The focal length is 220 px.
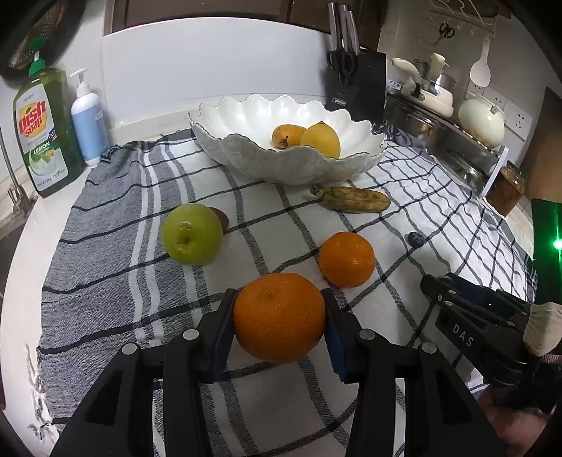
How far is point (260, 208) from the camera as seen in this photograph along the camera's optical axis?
225 mm

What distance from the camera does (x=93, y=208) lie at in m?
0.20

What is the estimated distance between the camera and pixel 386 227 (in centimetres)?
23.0

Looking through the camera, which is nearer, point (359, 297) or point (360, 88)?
point (359, 297)

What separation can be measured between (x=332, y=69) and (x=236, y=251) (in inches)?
18.83

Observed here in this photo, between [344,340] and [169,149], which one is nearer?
[344,340]

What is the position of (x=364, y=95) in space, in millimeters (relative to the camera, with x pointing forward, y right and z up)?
(395, 200, 334)

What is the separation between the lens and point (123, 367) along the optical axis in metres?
0.05

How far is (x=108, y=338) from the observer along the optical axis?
0.360 ft

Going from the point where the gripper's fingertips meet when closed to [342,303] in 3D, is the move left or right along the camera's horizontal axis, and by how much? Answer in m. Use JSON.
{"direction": "right", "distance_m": 0.051}

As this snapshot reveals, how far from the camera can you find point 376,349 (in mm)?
64

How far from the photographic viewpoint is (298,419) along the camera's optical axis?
0.325 feet

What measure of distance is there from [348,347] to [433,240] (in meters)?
0.24

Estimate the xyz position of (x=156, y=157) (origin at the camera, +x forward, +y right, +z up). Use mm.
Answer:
(286, -192, 129)

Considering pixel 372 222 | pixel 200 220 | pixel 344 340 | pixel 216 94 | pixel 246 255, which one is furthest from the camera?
pixel 216 94

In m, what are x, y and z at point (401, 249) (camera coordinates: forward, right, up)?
(0.208, 0.134, -0.012)

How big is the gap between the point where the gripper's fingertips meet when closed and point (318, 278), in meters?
0.06

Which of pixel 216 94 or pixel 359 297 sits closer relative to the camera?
pixel 359 297

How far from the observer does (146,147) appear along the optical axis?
0.30m

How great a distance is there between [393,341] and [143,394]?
166 millimetres

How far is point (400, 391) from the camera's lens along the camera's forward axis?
0.11m

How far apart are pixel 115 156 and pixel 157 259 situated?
220mm

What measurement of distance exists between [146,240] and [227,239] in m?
0.08

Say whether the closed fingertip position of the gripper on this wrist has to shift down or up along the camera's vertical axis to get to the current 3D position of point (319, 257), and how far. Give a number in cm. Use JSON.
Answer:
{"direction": "up", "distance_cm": 1.9}

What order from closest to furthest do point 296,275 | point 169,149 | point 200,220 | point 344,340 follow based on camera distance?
point 344,340 → point 296,275 → point 200,220 → point 169,149

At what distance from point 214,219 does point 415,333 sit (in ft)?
0.62

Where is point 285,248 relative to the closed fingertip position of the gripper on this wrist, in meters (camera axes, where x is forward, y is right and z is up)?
(0.062, 0.007, 0.026)
